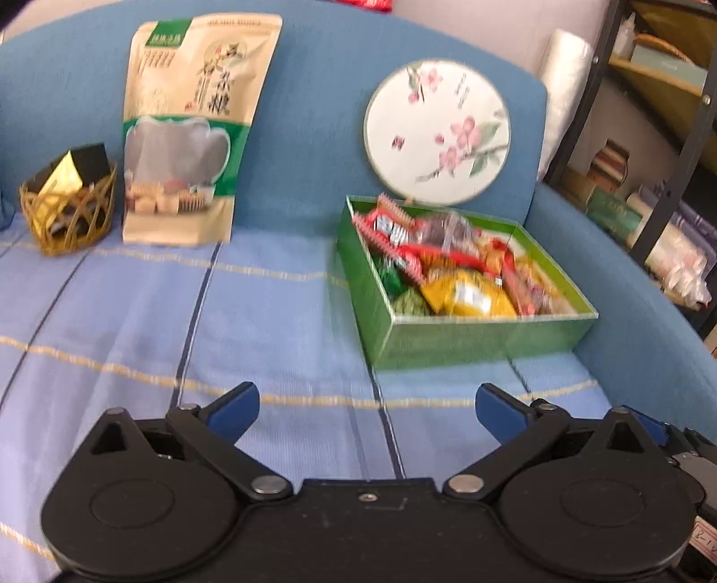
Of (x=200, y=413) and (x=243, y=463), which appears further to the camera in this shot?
(x=200, y=413)

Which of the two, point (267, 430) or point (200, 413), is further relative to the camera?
point (267, 430)

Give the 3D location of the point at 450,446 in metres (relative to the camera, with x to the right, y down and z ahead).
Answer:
(0.066, 0.111, 0.245)

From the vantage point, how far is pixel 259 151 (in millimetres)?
371

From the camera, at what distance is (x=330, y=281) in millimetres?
367

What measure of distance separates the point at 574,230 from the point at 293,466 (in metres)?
0.466

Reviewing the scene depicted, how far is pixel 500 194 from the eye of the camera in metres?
0.466

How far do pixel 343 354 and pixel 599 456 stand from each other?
25.1cm

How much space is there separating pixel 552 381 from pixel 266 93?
0.486 m

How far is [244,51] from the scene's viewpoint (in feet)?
0.907

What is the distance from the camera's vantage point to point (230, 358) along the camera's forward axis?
0.257 metres

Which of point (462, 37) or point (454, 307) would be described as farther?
point (462, 37)

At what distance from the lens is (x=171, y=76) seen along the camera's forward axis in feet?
0.843

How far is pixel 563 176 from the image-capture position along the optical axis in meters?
0.561

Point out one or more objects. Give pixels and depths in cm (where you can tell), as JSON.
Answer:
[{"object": "tall beige snack pouch", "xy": [188, 130], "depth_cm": 28.7}, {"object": "green box", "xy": [484, 341], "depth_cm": 30.0}, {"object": "woven gold basket", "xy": [67, 210]}, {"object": "round floral fan", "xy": [437, 130], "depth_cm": 38.1}]

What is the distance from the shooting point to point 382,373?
293mm

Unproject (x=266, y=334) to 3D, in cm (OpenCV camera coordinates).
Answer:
(-9.1, 2.4, 28.9)

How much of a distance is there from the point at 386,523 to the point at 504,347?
299 millimetres
